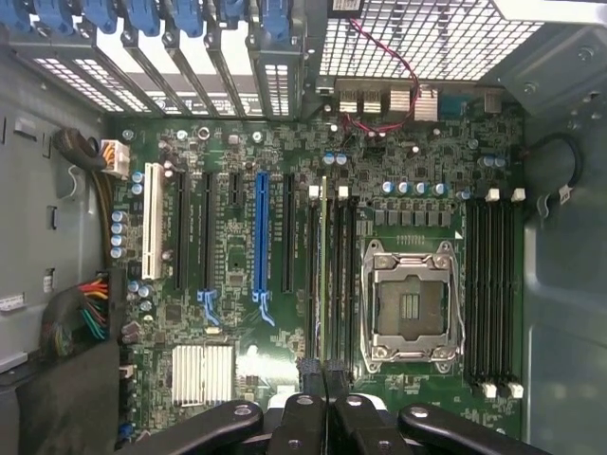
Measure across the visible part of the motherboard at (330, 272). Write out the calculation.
Real span ≈ 30.6 cm
Opposite edges: (128, 272), (521, 272)
Span in the image = 521 - 128 = 393 px
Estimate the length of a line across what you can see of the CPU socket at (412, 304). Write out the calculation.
Real span ≈ 8.3 cm
Opposite edges: (412, 253), (412, 361)
Span in the image = 361 - 253 = 108 px
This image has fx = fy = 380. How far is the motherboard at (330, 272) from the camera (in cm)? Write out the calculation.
Distance from the camera = focal length · real span / span in the image = 380 · 30.6 / 393 = 29.6 cm
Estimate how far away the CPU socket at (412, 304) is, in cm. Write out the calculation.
Distance from the camera = focal length · real span / span in the image = 380 · 8.3 / 108 = 29.2 cm
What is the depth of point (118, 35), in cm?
18.1
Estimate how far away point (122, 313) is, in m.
0.278
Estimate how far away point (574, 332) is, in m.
0.245
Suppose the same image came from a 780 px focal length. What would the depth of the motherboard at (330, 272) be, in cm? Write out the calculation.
Distance from the camera = focal length · real span / span in the image = 780 · 30.6 / 393 = 60.7 cm
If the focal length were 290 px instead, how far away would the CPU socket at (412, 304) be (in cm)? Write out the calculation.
Distance from the camera = focal length · real span / span in the image = 290 · 8.3 / 108 = 22.3 cm
